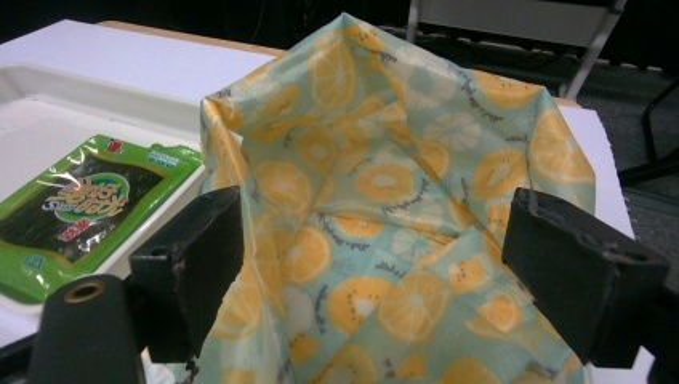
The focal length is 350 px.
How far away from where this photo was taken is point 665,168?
1.077m

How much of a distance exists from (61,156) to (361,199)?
29.2cm

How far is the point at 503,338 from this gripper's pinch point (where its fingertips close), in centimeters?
9.5

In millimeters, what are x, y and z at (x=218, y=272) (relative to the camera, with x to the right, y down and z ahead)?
(-27, 19, 79)

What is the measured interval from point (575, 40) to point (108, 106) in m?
1.732

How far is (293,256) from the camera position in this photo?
25.3 centimetres

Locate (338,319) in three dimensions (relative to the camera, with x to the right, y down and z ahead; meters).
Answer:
(0.000, 0.081, 0.219)

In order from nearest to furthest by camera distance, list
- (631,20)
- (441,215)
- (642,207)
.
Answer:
(441,215), (642,207), (631,20)

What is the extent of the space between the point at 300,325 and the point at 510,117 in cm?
18.9

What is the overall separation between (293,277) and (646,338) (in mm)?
201

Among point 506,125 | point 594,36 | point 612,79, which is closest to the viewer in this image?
point 506,125

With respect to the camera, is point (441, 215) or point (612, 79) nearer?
point (441, 215)

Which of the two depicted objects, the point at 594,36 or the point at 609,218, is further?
the point at 594,36

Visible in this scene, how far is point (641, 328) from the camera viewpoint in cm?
6.5

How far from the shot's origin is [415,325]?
19.2 cm

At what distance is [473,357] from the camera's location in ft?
0.490

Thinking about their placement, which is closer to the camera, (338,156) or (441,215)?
(441,215)

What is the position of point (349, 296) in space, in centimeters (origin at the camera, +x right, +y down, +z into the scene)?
(0.7, 7.0, 23.0)

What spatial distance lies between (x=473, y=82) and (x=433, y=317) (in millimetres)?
143

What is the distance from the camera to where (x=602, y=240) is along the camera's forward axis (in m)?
0.068

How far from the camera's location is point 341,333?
214mm

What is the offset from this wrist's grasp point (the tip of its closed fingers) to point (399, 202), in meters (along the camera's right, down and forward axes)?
(0.038, 0.002, 0.159)

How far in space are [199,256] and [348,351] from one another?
0.489 ft

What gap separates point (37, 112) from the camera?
1.260 ft

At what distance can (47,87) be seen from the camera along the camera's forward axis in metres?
0.393

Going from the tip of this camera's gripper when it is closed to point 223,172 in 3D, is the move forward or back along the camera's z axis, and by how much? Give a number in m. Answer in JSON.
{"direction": "forward", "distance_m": 0.071}

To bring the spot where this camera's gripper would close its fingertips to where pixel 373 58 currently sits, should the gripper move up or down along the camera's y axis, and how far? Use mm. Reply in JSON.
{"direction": "up", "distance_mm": 92}
